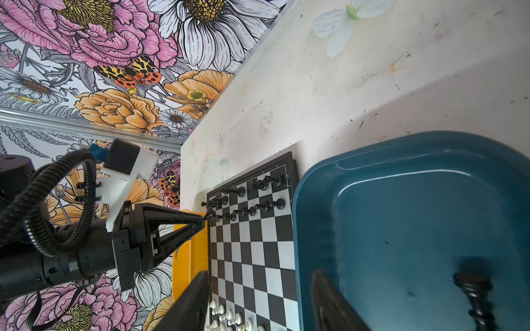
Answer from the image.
which direction should the robot hand go, and how much, to face the black chessman near column 473, row 283 straight on
Tell me briefly.
Correction is 15.5 centimetres right and 3.6 centimetres down.
In the wrist cam view, is the pawn near column 236, row 321 up or down from where the gripper points, and by how much? Tell me briefly.
29.8 centimetres down relative to the gripper axis.
Check which is nearer my gripper tips — the board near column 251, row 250 or the blue tray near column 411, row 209. Tell me briefly.
The closer one is the blue tray.
How far to the side of the end effector does the pawn near column 236, row 321 lie? Tell me briefly.
4.1 centimetres left, more or less.
